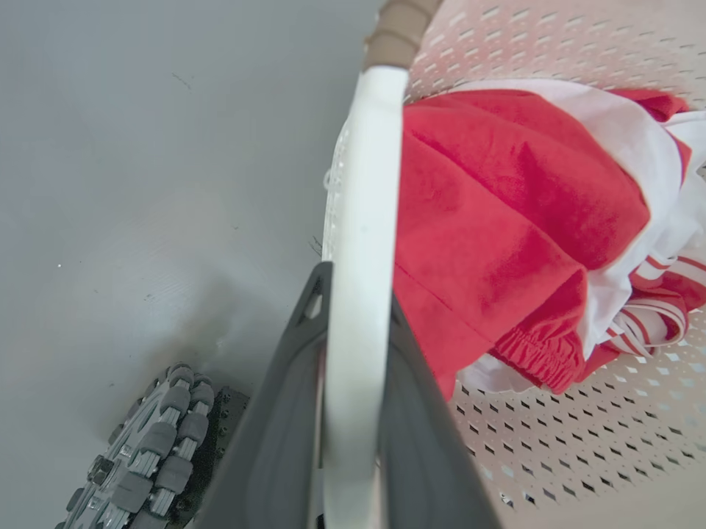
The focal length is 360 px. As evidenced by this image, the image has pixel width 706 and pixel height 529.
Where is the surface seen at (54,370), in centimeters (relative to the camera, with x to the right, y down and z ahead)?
(-17.7, 6.4, 20.2)

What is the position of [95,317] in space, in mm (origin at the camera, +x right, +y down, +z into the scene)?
(-150, 31, 201)

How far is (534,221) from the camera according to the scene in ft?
0.520

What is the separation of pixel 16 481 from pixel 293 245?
0.819ft

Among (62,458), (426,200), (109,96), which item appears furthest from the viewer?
(62,458)

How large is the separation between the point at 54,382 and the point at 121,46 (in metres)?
0.196

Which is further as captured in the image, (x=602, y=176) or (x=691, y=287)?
(x=691, y=287)

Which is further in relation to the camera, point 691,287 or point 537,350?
point 691,287

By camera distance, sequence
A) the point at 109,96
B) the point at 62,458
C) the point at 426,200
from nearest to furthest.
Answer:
the point at 426,200, the point at 109,96, the point at 62,458

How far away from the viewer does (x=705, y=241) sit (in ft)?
0.721

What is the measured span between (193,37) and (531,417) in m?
0.275

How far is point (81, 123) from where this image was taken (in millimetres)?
175

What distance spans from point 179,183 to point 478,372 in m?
0.206

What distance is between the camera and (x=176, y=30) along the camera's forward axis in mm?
174

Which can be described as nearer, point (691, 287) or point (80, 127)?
point (80, 127)

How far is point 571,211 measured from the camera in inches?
6.08

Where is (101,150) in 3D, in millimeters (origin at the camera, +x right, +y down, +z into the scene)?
(-133, -60, 180)

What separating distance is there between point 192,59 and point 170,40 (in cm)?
1.3

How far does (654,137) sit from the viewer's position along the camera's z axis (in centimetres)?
15.5

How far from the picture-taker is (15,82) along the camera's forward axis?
0.174 metres

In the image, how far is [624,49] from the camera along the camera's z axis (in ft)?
0.453

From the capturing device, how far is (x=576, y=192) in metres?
0.149

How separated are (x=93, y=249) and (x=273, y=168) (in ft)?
0.362
